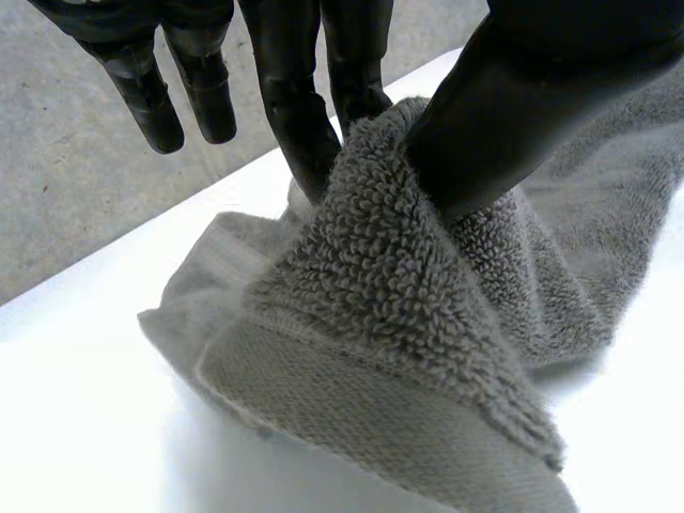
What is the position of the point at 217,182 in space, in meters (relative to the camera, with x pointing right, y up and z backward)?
(-0.201, 0.125, -0.670)

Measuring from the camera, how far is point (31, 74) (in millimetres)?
500

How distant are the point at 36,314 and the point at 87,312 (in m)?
0.091

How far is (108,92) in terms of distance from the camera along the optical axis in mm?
554

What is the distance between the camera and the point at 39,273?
1.779 feet

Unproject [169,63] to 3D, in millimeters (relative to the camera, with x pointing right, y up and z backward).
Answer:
(-248, 281, -595)

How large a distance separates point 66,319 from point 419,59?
2.732 ft

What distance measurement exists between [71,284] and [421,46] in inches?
32.04

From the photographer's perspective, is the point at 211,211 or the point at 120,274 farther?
the point at 211,211

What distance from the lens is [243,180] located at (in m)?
0.624

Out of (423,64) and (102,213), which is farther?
(423,64)

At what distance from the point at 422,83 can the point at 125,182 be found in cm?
54.2

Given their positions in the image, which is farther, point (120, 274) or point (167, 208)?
point (167, 208)

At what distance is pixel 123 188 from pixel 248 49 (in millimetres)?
293

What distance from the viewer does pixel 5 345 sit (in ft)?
1.337

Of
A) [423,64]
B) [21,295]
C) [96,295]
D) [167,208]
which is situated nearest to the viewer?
[96,295]

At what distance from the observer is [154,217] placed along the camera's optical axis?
62.0 centimetres

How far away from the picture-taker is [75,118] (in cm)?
53.6

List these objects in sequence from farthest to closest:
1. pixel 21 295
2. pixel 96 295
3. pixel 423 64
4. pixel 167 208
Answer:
pixel 423 64 → pixel 167 208 → pixel 21 295 → pixel 96 295

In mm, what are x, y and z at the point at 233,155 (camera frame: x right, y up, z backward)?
(-179, 171, -684)

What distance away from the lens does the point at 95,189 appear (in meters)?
0.566

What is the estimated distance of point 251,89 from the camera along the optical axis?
0.681 meters

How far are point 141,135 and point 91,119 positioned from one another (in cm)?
6.3
